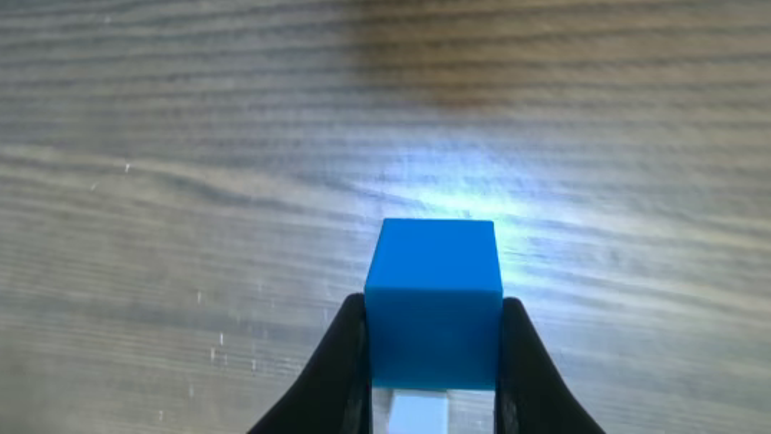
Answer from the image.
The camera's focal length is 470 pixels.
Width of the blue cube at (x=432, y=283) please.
About 2.5 centimetres.

